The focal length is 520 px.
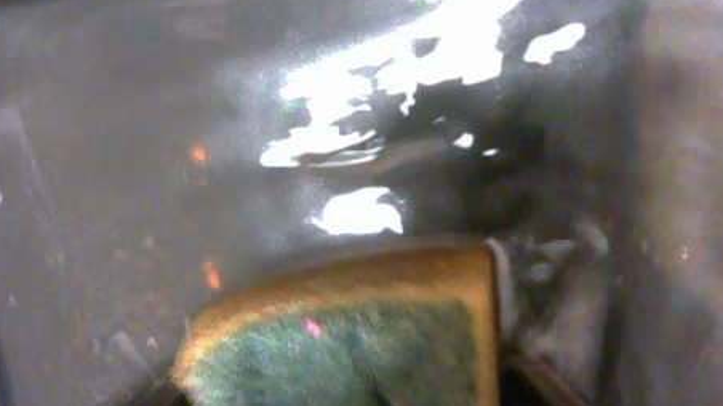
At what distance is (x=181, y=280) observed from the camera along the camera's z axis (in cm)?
10.6

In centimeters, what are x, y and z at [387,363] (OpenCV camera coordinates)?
(0.4, 2.4, 7.8)

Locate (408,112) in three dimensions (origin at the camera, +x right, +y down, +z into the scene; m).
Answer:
(0.009, -0.017, 0.096)

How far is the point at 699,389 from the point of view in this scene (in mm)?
95

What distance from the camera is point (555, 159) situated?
0.093 m

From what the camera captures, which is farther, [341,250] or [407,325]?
[341,250]

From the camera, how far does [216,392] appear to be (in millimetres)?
80

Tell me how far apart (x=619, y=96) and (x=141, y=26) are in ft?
0.298

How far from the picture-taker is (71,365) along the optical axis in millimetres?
112

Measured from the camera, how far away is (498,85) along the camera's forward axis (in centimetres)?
9.3

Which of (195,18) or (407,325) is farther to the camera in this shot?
(195,18)

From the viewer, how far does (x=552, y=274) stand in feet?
0.314

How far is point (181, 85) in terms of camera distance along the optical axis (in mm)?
101

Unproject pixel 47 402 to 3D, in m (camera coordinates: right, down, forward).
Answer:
(-0.069, 0.044, 0.114)

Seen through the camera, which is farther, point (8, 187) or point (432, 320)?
point (8, 187)

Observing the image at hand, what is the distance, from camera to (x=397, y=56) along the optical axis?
0.095m

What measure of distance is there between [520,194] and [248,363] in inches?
2.18

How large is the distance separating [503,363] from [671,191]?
43 millimetres

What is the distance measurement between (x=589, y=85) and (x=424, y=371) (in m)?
0.057

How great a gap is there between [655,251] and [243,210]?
3.02 inches
